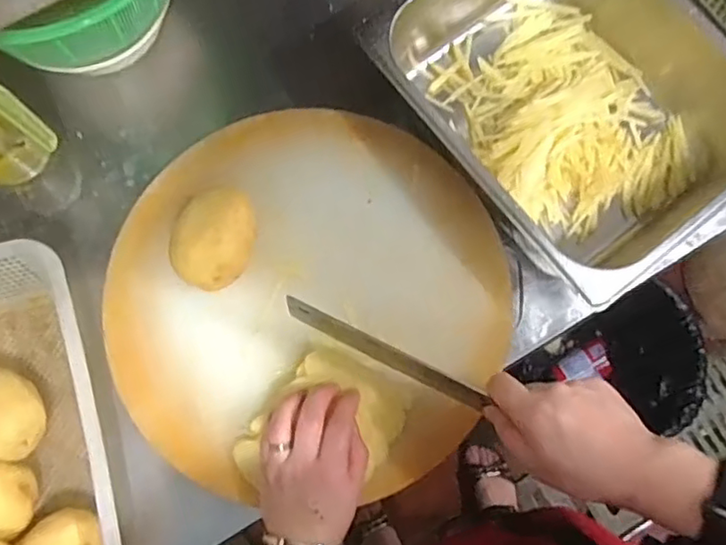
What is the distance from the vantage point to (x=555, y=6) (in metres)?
0.62

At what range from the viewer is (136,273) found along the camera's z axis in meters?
0.53

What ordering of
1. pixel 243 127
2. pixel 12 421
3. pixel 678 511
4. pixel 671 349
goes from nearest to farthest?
pixel 678 511 < pixel 12 421 < pixel 243 127 < pixel 671 349

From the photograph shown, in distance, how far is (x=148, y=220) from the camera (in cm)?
54.0

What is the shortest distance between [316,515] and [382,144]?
1.068 ft

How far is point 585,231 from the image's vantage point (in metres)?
0.59

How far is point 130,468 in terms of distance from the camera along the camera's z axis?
0.55 metres

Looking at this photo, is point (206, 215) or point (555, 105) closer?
point (206, 215)

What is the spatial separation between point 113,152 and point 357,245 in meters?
0.26

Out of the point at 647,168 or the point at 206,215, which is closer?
the point at 206,215

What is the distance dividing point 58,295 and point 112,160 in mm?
167

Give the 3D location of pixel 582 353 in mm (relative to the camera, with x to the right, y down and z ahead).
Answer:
(424, 156, 1170)

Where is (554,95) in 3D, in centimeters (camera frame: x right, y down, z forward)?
(18.1, -16.8, 57.3)

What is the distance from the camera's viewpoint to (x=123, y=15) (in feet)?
1.63

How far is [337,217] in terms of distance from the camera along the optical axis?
1.823 feet

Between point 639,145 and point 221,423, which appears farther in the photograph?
point 639,145

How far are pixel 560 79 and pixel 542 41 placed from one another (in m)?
0.05

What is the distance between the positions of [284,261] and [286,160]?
9.4 centimetres

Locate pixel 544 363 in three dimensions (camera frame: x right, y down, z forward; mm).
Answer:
(307, 154, 1028)

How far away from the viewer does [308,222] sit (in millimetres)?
553

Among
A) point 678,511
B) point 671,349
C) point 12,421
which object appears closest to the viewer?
point 678,511

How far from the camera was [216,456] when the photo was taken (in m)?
0.51

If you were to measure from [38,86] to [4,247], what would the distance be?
19.0cm
